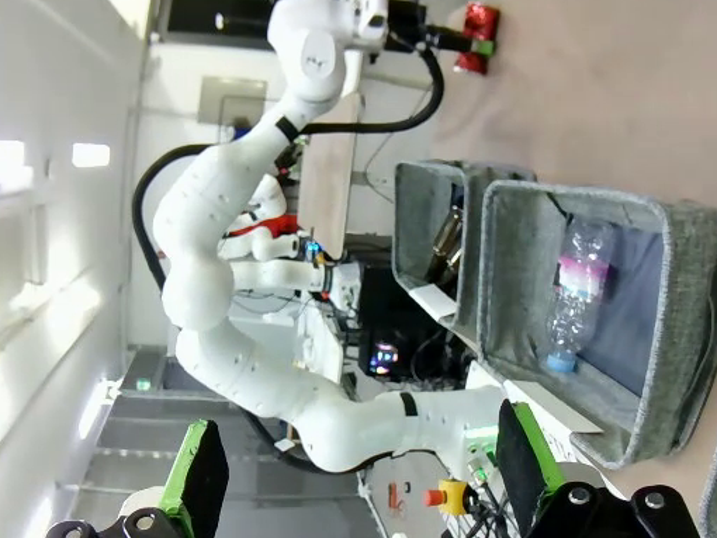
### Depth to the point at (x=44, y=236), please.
I'd say 294.9 centimetres.

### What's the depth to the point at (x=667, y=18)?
Around 41.0 centimetres.

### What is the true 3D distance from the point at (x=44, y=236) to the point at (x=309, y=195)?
Approximately 193.0 centimetres.

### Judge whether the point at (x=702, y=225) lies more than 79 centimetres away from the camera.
no

